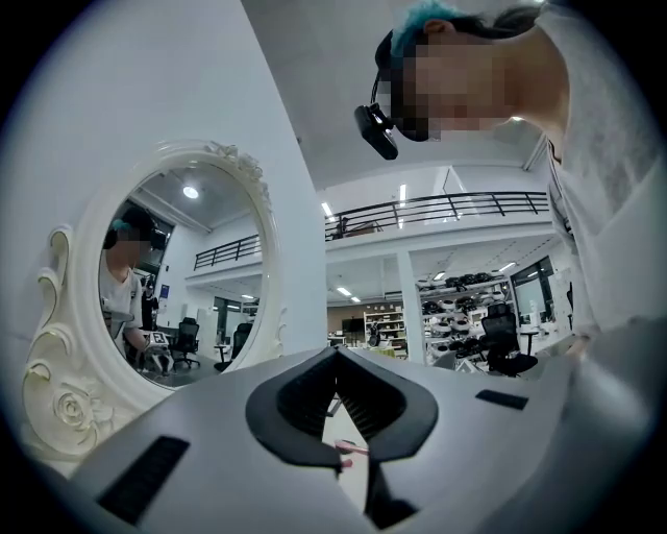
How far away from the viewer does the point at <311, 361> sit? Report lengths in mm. 82 mm
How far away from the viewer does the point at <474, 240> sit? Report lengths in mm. 2560 mm
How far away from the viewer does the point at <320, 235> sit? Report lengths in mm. 1185 mm
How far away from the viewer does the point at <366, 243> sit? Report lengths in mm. 3081 mm
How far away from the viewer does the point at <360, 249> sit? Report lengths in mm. 3113 mm
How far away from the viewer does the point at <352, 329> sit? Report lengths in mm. 5934 mm
